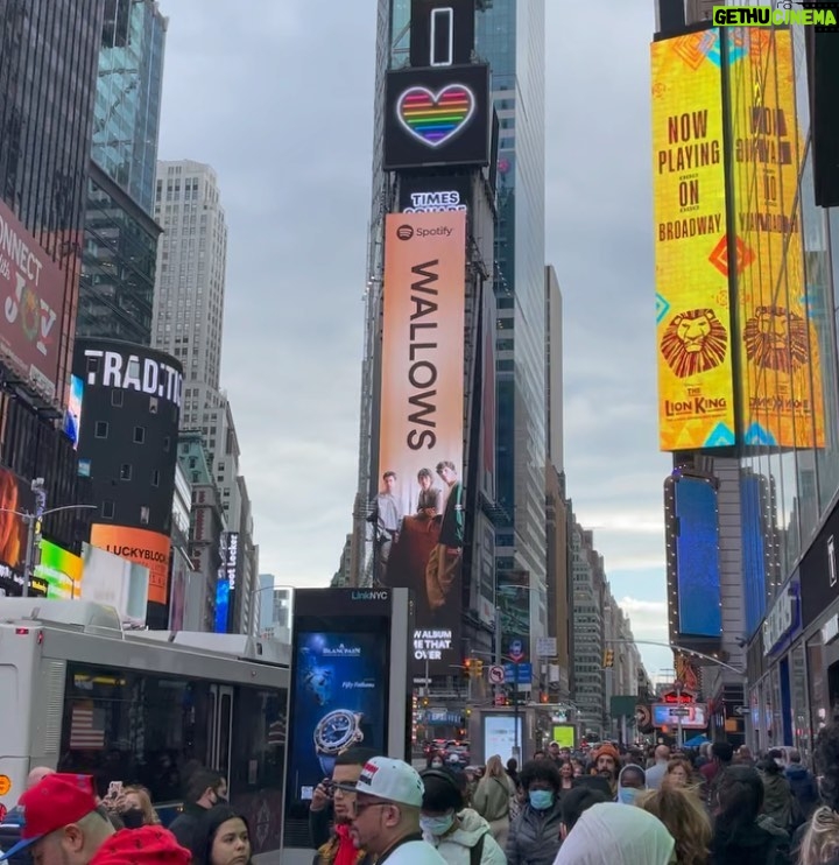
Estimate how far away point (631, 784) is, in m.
9.680
